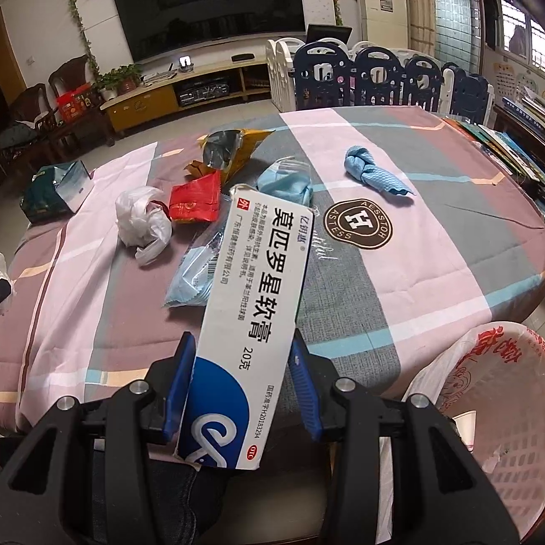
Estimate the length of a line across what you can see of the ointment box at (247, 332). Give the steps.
Actual span ≈ 4.0 cm
Opposite edges: (202, 322), (292, 343)
Span in the image = √((292 - 202)² + (343 - 322)²) = 92 px
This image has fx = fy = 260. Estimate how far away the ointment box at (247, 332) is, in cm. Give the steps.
Depth = focal length · actual span / span in the image = 260 · 4.0 / 92 = 11.3 cm
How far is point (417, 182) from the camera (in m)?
0.296
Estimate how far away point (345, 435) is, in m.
0.054
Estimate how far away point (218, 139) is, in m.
0.285
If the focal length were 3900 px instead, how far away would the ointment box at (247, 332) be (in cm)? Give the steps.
Depth = focal length · actual span / span in the image = 3900 · 4.0 / 92 = 169.6 cm
